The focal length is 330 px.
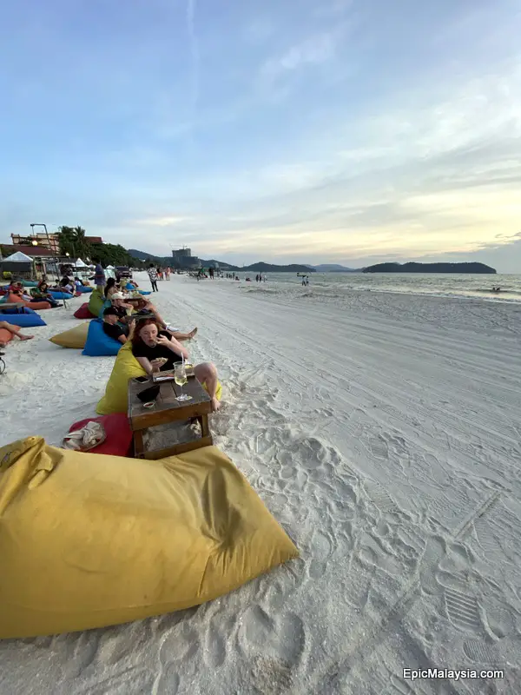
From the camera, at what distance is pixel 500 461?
270cm

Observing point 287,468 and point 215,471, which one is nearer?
point 215,471

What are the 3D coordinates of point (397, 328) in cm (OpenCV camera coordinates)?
(325, -44, 784)

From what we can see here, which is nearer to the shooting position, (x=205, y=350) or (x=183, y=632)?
(x=183, y=632)

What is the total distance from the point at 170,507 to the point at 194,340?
5.52m

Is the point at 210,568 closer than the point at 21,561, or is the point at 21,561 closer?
the point at 21,561

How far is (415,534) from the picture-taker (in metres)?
2.02

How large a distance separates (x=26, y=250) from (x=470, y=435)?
4262 cm

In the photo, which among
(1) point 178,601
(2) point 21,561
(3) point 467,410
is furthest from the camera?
(3) point 467,410

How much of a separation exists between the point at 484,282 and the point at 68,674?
52.3 m

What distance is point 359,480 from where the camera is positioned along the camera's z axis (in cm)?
251

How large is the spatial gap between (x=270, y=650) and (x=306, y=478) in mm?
1191

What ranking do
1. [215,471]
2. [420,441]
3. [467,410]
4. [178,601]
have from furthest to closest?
[467,410]
[420,441]
[215,471]
[178,601]

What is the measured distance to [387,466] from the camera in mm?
2670

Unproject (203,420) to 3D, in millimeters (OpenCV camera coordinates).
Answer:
(-462, 589, 2684)

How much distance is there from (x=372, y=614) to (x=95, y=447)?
214 cm

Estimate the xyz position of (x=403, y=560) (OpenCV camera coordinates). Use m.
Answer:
(0.80, 1.19, 1.85)

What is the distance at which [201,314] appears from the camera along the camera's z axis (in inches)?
422

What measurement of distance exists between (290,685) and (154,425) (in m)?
1.65

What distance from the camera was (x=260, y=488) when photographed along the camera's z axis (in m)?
2.45

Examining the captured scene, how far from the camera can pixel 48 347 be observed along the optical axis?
260 inches

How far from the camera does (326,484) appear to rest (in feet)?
8.13

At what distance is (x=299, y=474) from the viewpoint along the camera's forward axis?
2600mm
